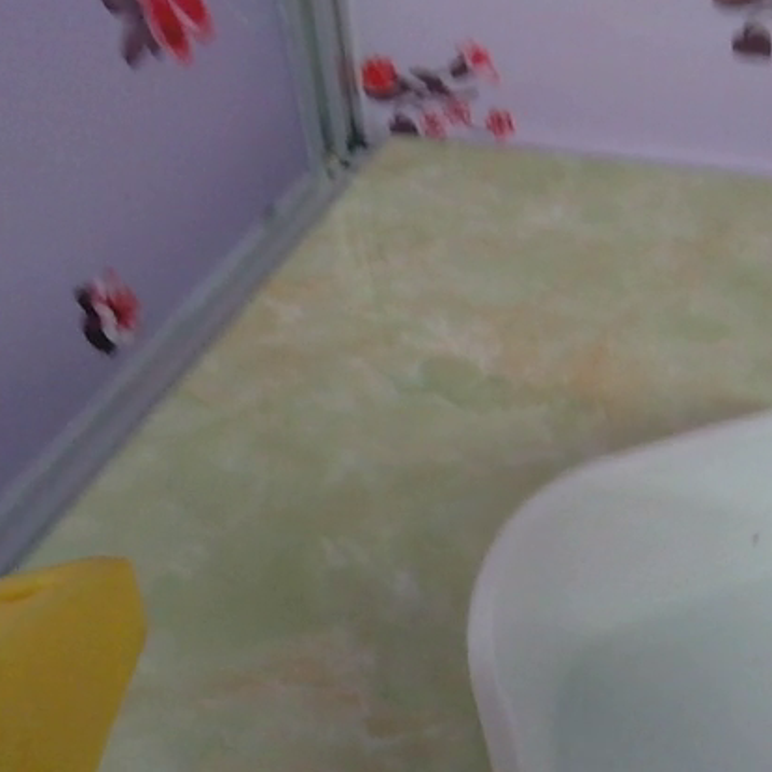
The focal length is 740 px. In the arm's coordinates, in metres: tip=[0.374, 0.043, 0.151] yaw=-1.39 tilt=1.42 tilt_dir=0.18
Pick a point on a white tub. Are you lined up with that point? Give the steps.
White tub: pixel (670, 603)
Spot straight below the gripper: (503, 769)
Error right in the image ≈ 0.051 m
Error up in the image ≈ 0.067 m
Image right, in the arm's axes = (cos(yaw), sin(yaw)) = (cos(-1.39), sin(-1.39)) = (0.180, -0.984)
Image up, in the arm's axes = (-sin(yaw), cos(yaw)) = (0.984, 0.180)
Move = error right × image right + error up × image up = 0.051 × (0.180, -0.984) + 0.067 × (0.984, 0.180) = (0.075, -0.038) m
Target = tip + move = (0.374, 0.043) + (0.075, -0.038) = (0.449, 0.005) m
Length of the move = √(0.075² + (-0.038)²) = 0.084 m
Lined up (within 0.02 m)? 0.084 ≥ 0.02, so no
